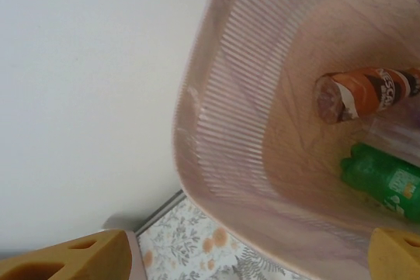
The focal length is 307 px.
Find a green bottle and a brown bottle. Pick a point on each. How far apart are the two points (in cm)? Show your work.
Green bottle: pixel (402, 189), depth: about 35.2 cm
Brown bottle: pixel (371, 91), depth: about 33.5 cm
Difference across the image: about 11.8 cm
Depth difference = 35.2 - 33.5 = 1.7 cm
Straight-line distance = sqrt(difference across the image^2 + depth difference^2) = sqrt(11.8^2 + 1.7^2) = 11.9 cm
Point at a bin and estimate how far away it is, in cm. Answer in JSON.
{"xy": [231, 142], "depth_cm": 28.7}
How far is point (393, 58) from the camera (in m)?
0.40
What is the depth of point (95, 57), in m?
0.41
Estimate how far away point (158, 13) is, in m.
0.39
